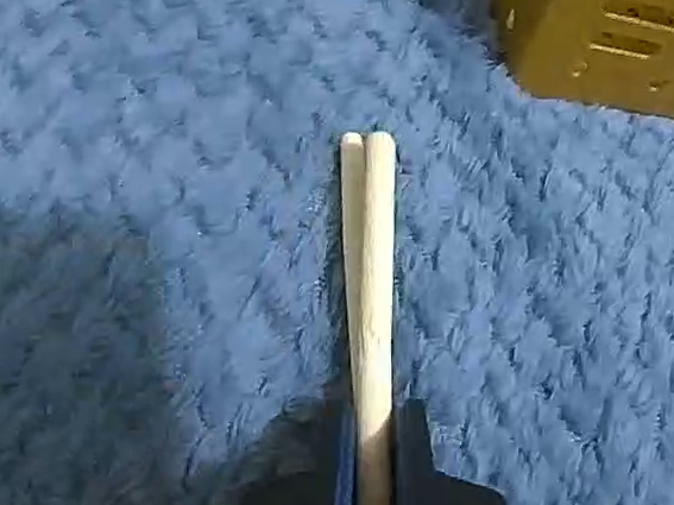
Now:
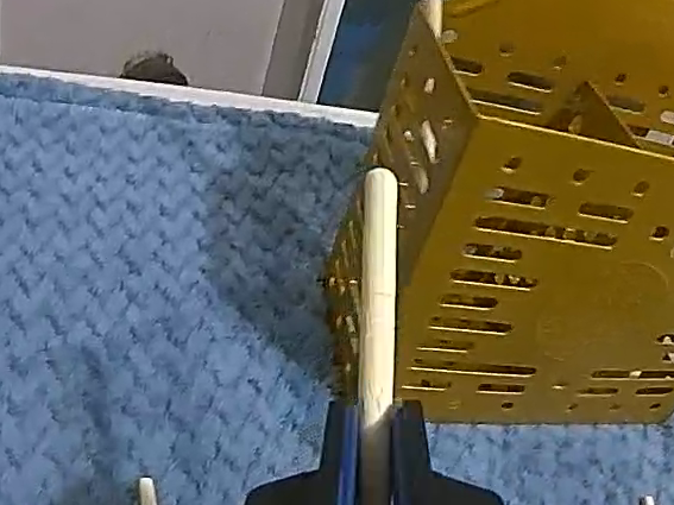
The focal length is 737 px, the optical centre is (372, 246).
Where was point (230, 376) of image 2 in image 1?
[339, 24]
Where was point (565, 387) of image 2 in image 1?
out of view
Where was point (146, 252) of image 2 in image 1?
out of view
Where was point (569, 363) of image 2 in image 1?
out of view
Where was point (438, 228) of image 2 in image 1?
out of view
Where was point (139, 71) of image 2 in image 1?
out of view
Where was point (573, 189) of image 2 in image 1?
out of view
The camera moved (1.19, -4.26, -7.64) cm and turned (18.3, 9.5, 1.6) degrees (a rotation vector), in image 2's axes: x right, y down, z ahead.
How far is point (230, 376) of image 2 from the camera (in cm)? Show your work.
In image 1: (339, 24)
Lens distortion: too large to triangulate
Depth by eye ≈ 25.7 cm
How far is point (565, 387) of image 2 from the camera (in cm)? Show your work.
In image 1: out of view, so can't triangulate
Depth by eye ≈ 26.7 cm
